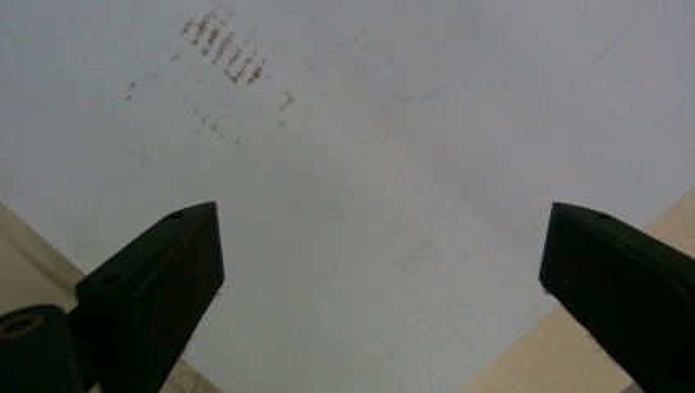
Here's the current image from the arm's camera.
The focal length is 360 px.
What's the distance from my viewpoint to pixel (513, 369)? In m, please. Return JSON.
Answer: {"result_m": 0.307}
What's the distance from my viewpoint to pixel (664, 218)? In m, please. Return JSON.
Answer: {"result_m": 0.277}
Is pixel (618, 81) out past 0.1 metres from the camera? Return JSON.
Answer: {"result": true}
What is the depth value of pixel (307, 262)? In m, please. Return JSON.
Answer: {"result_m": 0.304}
Could you estimate how far pixel (215, 313) is from the camera? In m, please. Return JSON.
Answer: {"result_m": 0.318}
does the camera sit more than 0.38 metres from pixel (663, 180)
Return JSON.
Answer: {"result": false}
More than 0.44 metres between the camera and pixel (689, 120)? Return JSON.
Answer: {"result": false}
